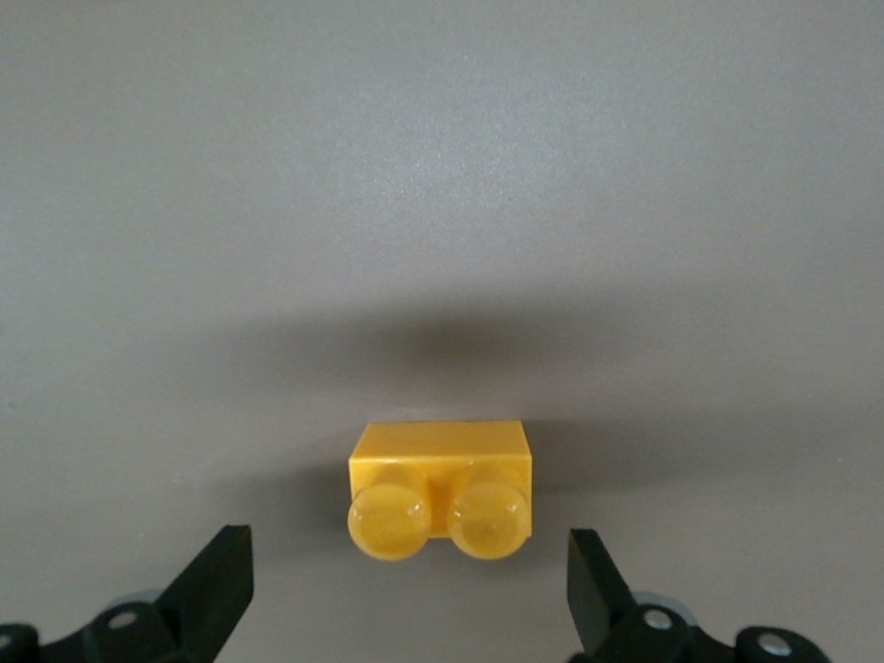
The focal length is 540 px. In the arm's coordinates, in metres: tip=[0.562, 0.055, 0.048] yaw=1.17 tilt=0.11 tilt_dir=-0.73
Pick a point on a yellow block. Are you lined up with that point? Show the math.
Yellow block: pixel (428, 479)
Where the gripper would land: (415, 524)
Gap right in the image ≈ 0.004 m
Gap up in the image ≈ 0.009 m
Image right, in the arm's axes = (cos(yaw), sin(yaw)) = (cos(1.17), sin(1.17)) = (0.390, 0.921)
Image up, in the arm's axes = (-sin(yaw), cos(yaw)) = (-0.921, 0.390)
Move = gap right * image right + gap up * image up = 0.004 * (0.390, 0.921) + 0.009 * (-0.921, 0.390) = (-0.007, 0.007) m
Target = tip + move = (0.562, 0.055) + (-0.007, 0.007) = (0.555, 0.062) m
Length of the move = sqrt((-0.007)^2 + 0.007^2) = 0.010 m
Lined up (within 0.02 m)? 0.010 < 0.02, so yes
